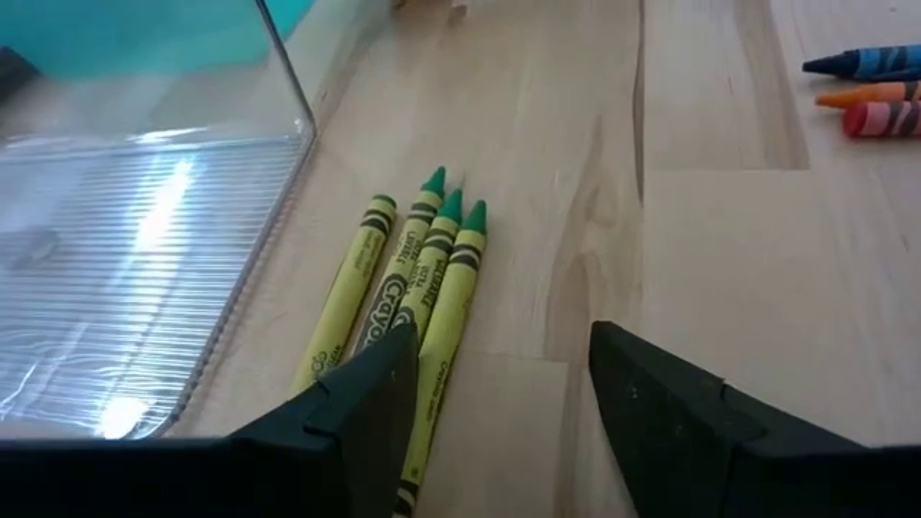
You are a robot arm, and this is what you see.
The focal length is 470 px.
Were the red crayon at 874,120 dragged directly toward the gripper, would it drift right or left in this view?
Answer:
left
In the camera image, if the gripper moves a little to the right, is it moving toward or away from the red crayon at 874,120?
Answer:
toward
